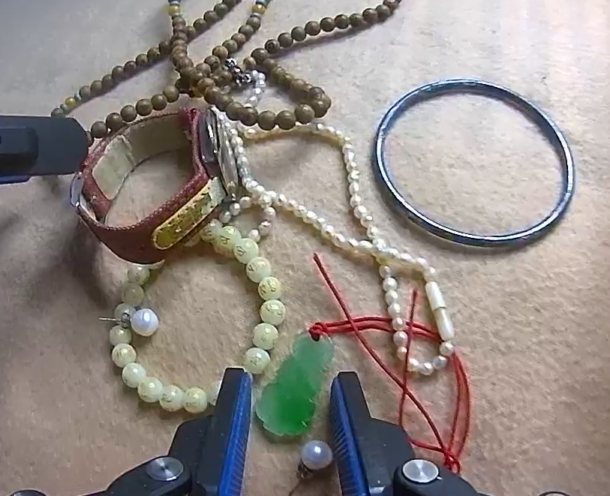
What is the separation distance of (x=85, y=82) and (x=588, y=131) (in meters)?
0.23

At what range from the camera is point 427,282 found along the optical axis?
133 mm

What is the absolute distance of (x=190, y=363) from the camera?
13.6 centimetres

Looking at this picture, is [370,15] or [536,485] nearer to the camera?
[536,485]

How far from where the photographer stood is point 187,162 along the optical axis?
0.550ft

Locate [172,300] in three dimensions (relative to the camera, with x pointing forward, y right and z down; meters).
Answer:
(0.146, -0.043, 0.017)

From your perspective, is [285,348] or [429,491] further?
[285,348]

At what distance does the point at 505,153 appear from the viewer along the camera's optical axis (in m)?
0.15

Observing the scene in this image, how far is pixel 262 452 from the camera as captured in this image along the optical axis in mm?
122

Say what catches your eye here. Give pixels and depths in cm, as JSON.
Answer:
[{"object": "pearl earring", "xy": [315, 453], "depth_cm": 11.7}, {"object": "jade pendant", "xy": [295, 395], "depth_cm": 12.5}]

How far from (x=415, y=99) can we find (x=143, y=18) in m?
0.16

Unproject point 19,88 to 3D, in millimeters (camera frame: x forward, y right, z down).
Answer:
(218, -163, -94)

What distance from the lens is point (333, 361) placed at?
0.13m

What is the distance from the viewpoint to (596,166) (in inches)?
5.49

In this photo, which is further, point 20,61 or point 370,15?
point 20,61

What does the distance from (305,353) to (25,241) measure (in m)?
0.13

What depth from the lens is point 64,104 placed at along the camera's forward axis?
0.20 m

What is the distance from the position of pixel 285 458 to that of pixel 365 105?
124 millimetres
